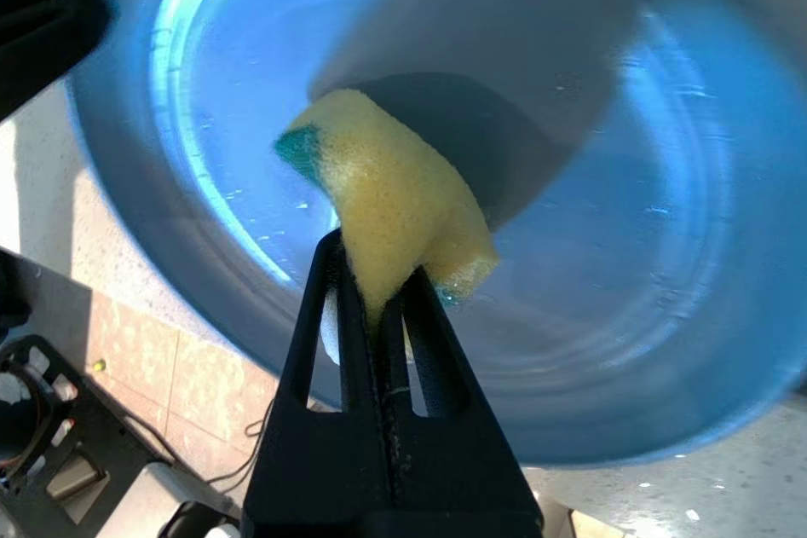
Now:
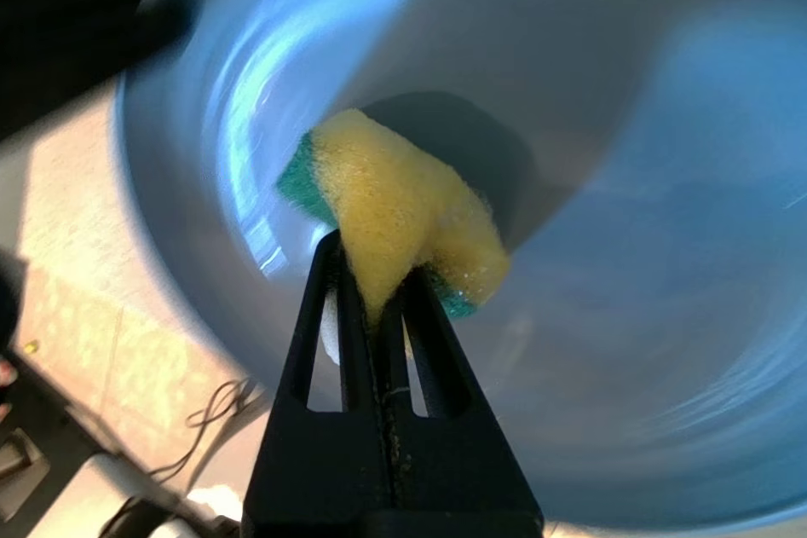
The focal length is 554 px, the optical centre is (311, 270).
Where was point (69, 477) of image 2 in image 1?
[128, 484]
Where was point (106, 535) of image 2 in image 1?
out of view
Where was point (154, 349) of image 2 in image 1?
[213, 364]
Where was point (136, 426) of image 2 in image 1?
[199, 438]
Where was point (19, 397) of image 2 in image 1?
[81, 411]
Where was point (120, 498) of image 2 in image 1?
[175, 503]
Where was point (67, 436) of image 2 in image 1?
[125, 446]
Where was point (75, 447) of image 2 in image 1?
[132, 456]
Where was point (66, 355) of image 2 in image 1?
[131, 372]
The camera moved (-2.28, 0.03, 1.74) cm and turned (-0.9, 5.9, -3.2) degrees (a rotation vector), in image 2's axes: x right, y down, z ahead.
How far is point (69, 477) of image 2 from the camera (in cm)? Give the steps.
Same point in image 1: (128, 484)
Lens distortion: small
Without the rotation = (128, 484) rotated by (0.9, -5.9, 3.2) degrees = (52, 470)
Disparity in x = 52 − 69 = -17 px
Pixels from centre = 52 − 311 = -259 px
Depth = (focal length × move right − pixels from centre × move ahead) / disparity = (554 × (-2.28) − (-259) × 1.74) / (-17) = (-1263.12 − (-450.66)) / (-17) = -812.46 / (-17) = 47.8 cm
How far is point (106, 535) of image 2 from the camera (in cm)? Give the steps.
Same point in image 1: out of view, so can't triangulate
Depth ≈ 46.1 cm
